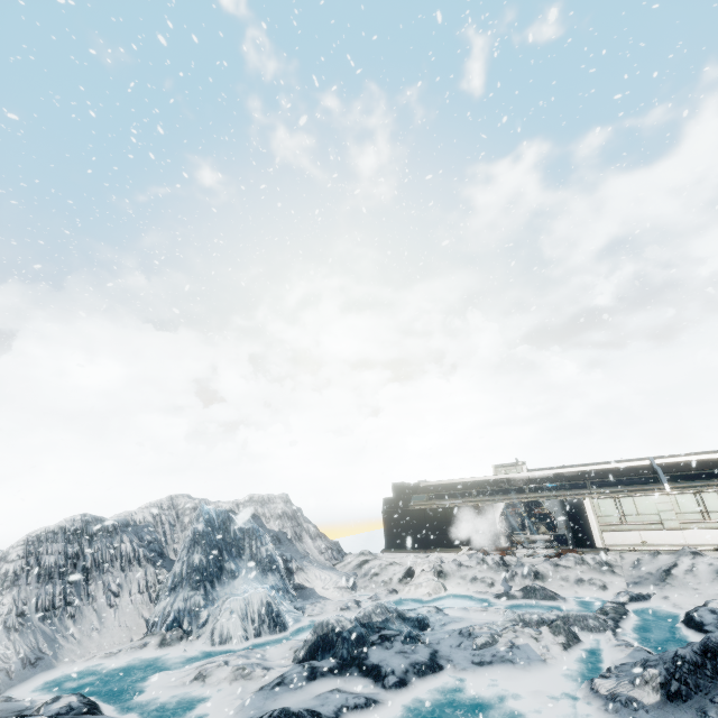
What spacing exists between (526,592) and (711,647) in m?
9.82

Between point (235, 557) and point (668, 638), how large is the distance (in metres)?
19.0

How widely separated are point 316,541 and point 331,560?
162 cm

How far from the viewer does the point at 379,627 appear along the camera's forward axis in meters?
12.4

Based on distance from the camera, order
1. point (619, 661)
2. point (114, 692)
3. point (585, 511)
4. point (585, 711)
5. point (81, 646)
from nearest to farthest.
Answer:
point (585, 711), point (619, 661), point (114, 692), point (81, 646), point (585, 511)

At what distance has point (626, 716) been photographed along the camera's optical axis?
7660 millimetres

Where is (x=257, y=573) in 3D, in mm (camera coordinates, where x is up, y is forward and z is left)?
(-11511, 19234, 5440)

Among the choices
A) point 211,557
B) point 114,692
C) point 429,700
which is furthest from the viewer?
point 211,557

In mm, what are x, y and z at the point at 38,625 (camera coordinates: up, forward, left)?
(-10495, 14141, 12616)

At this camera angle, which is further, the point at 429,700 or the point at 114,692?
the point at 114,692

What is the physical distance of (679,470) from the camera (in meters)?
21.1

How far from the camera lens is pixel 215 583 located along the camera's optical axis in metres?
17.8

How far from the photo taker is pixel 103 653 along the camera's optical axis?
13984mm

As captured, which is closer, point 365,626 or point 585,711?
point 585,711

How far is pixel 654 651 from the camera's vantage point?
10.9m

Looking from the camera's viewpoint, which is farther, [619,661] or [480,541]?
[480,541]

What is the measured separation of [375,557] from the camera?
24.8 m

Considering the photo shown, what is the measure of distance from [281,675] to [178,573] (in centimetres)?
1008

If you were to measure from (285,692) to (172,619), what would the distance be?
8.28m

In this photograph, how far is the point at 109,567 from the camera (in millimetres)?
17672

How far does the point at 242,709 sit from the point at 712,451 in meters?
30.2

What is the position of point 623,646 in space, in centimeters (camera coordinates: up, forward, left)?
(-863, 1077, -792)

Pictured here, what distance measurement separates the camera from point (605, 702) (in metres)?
8.23
